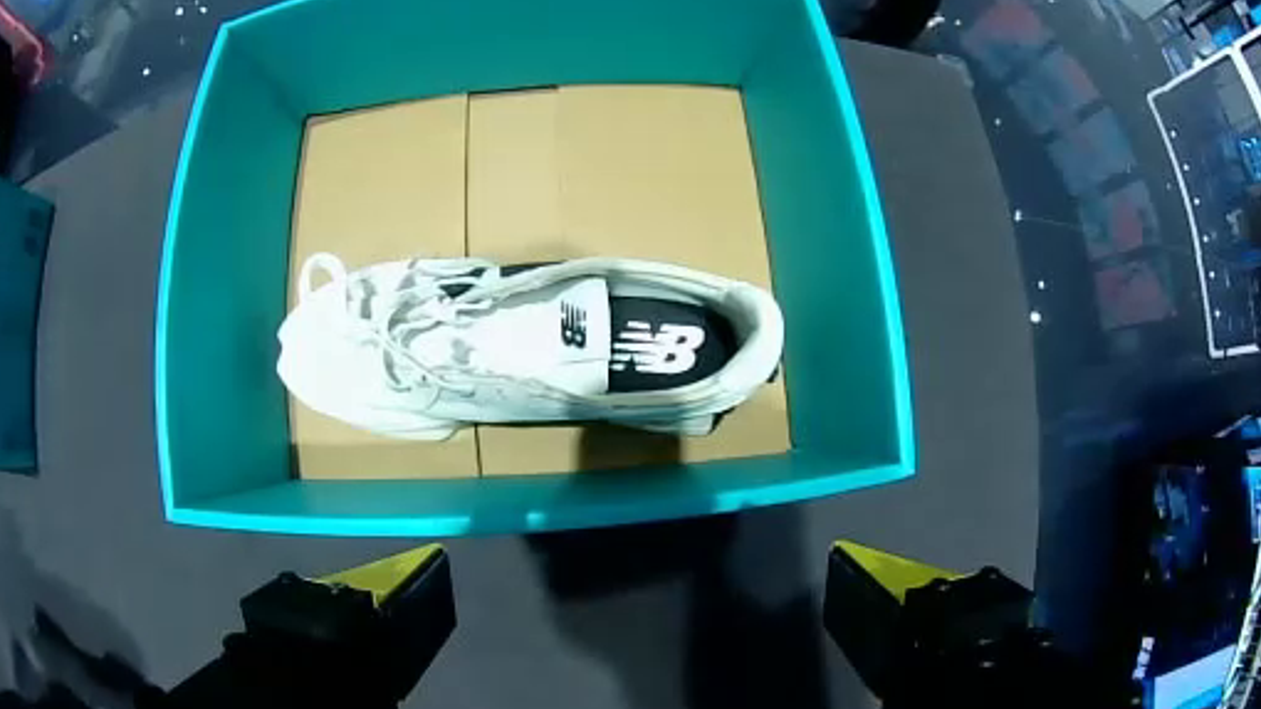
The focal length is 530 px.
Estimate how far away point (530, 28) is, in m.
0.283
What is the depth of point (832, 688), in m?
0.345
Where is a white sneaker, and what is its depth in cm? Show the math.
Position in the image: (532, 344)
Opposite edges: (530, 422), (532, 264)
Apparent size = √((532 - 530)² + (422 - 264)²) = 158 px
Real size ≈ 7.5 cm
Depth = focal length × real size / apparent size = 530 × 7.5 / 158 = 25.2 cm
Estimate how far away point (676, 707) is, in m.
0.331
